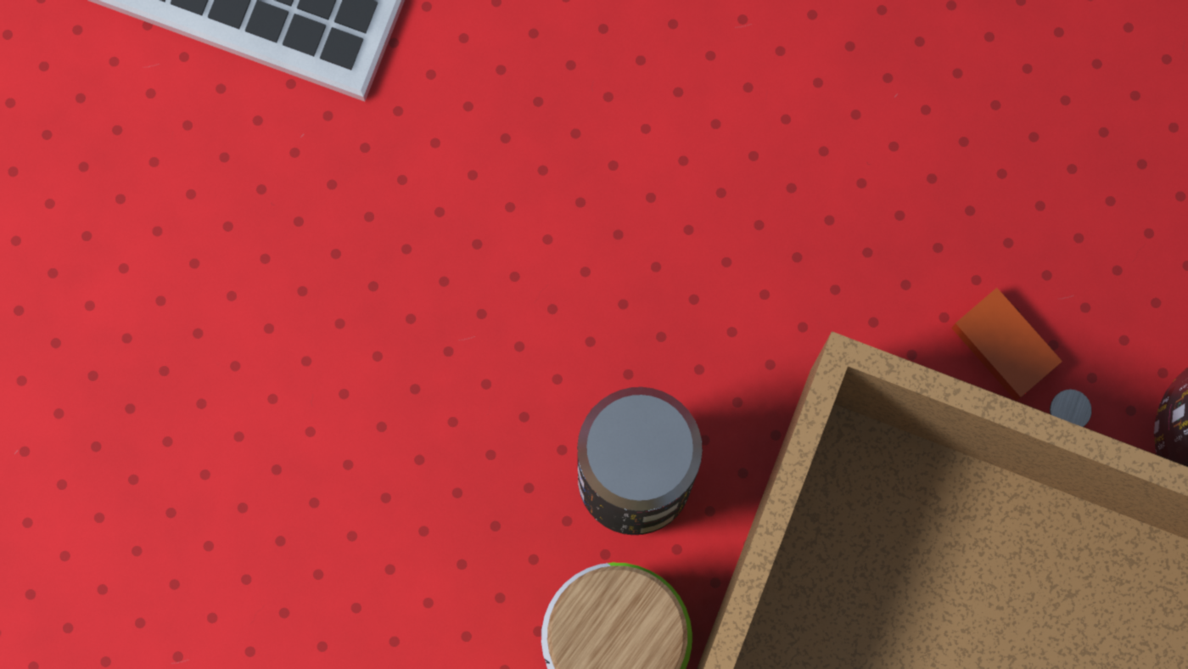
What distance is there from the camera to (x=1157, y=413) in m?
1.375

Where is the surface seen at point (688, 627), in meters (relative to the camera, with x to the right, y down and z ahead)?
(0.041, 0.128, 1.284)

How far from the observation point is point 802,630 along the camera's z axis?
1363 mm

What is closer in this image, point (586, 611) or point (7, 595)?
point (586, 611)

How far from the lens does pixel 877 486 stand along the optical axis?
1373 millimetres

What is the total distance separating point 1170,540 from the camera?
1.370 m

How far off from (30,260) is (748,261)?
340mm

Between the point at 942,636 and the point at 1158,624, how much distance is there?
101 mm

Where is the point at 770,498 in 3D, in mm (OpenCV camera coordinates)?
(75, 70, 1255)

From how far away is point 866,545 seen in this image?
1369mm

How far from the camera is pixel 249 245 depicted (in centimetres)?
139.2

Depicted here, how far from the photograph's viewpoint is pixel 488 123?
140.2 centimetres

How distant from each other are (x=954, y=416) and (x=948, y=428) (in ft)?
0.123

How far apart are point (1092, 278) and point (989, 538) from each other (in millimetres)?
134

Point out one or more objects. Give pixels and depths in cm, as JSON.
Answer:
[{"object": "can", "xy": [637, 459], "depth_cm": 124.3}]

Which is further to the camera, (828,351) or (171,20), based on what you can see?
(171,20)

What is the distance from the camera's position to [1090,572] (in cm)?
136.7
